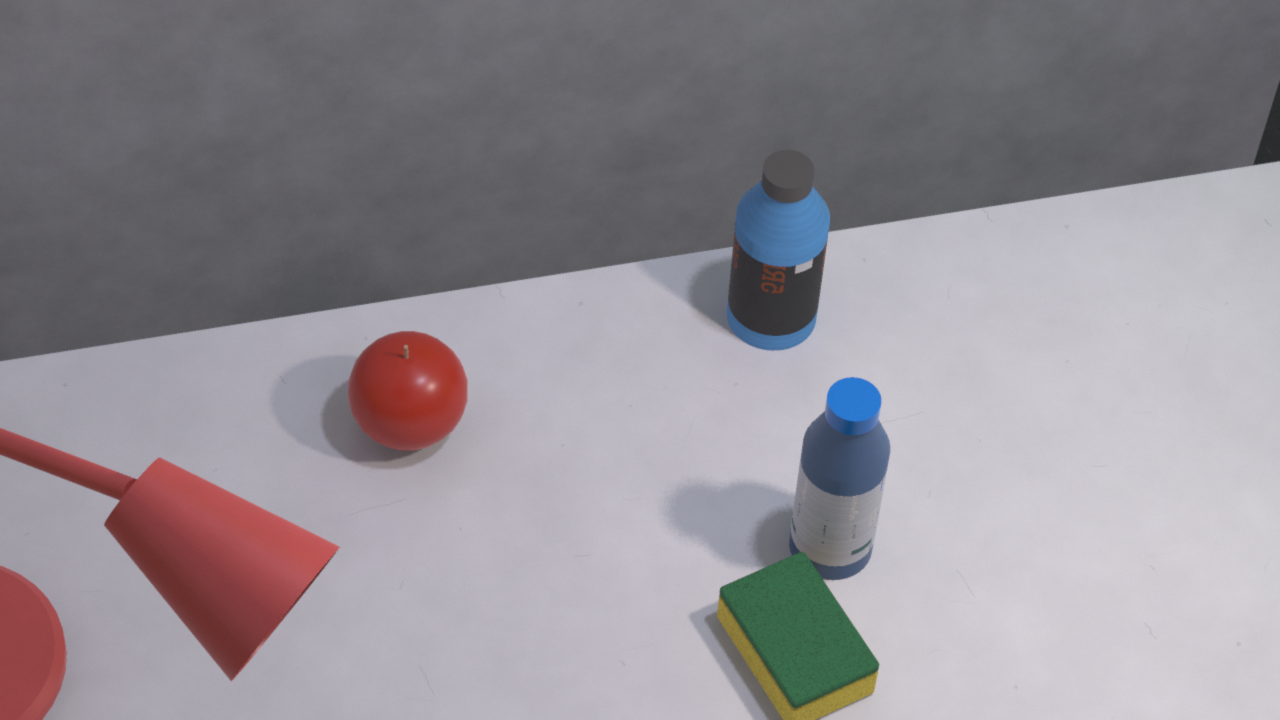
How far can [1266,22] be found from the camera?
232.6cm

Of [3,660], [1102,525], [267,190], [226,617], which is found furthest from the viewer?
[267,190]

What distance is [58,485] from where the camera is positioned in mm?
1689

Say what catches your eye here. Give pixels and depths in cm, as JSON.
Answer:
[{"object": "sponge", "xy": [797, 639], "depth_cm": 160.7}]

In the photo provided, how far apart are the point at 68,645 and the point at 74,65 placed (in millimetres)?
578

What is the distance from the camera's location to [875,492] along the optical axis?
160.9 cm

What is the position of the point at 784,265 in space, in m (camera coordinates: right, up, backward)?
(0.086, 0.056, -1.702)

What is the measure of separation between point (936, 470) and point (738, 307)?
15.7 cm

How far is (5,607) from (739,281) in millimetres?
472

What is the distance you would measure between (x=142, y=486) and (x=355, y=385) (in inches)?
15.42

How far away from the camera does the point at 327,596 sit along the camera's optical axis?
164.9cm

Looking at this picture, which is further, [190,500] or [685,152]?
[685,152]

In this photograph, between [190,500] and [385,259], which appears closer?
[190,500]

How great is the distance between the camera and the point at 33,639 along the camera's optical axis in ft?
5.26

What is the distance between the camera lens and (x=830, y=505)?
1609 mm

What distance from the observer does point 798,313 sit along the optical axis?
1744 mm

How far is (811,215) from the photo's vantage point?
5.541 ft

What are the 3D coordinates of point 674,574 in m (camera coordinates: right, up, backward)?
(0.020, -0.124, -1.667)
